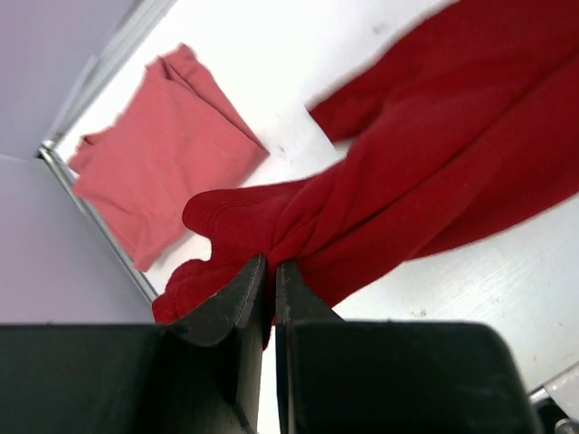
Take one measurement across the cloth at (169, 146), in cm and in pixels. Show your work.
Actual size ≈ 25.0 cm
Edges: (99, 211), (224, 96)
Size in pixels = √((224 - 99)² + (211 - 96)²) = 170 px
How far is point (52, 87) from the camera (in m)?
0.553
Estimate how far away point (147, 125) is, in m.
0.492
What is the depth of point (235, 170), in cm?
47.1
